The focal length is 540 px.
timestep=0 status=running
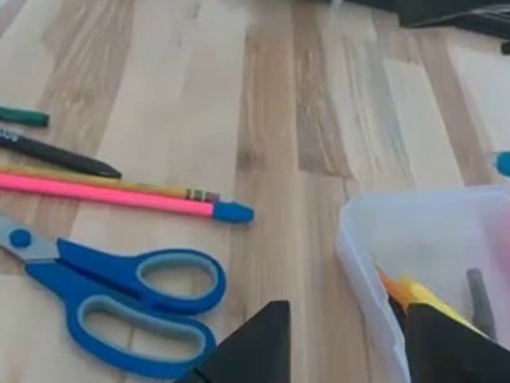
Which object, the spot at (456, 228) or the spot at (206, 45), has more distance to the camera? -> The spot at (206, 45), I'd say.
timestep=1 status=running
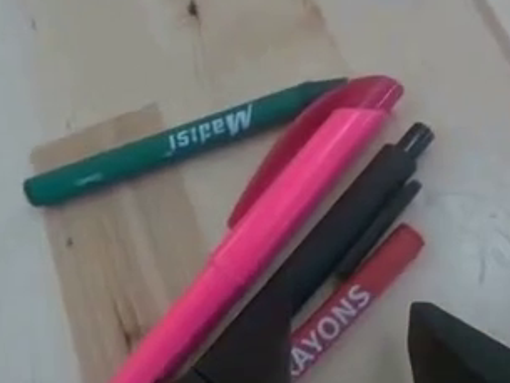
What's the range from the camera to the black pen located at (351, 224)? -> It's roughly 12.6 cm from the lens.
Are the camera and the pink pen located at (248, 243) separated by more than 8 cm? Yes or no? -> Yes
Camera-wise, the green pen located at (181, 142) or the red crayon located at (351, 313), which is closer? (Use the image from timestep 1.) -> The nearer one is the red crayon.
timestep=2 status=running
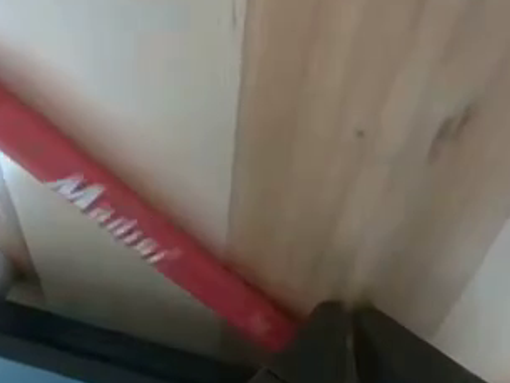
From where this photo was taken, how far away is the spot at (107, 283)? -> Around 12.3 cm.
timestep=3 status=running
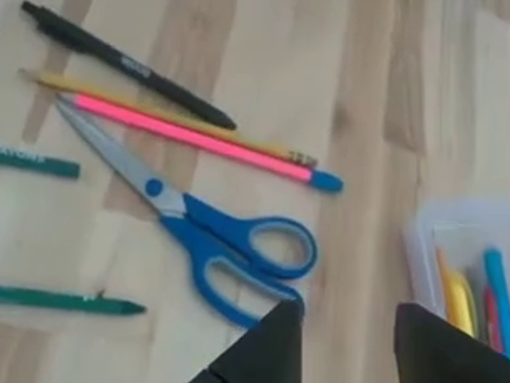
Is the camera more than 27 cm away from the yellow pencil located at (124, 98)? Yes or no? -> Yes
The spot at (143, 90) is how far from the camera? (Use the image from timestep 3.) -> I'd estimate 35.4 cm.
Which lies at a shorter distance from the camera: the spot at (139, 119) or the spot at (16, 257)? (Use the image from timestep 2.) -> The spot at (139, 119) is closer.
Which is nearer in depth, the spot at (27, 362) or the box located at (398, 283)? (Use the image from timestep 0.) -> Looks like the spot at (27, 362).
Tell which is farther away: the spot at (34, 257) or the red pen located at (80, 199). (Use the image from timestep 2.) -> the spot at (34, 257)
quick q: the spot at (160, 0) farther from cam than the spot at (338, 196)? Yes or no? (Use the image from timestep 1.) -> Yes
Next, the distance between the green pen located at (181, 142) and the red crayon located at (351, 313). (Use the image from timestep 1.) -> ~6.1 cm
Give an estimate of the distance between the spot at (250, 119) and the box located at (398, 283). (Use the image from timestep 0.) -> roughly 17.0 cm
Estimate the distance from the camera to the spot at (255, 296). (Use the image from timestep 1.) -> 12.0 cm.
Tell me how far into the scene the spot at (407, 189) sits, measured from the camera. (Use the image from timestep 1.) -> About 13.0 cm.
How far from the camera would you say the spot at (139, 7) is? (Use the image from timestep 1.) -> 16.6 cm, roughly.
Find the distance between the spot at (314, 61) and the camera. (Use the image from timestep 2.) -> That's 7.5 cm.
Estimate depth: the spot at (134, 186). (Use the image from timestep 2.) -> It's roughly 10.1 cm from the lens.
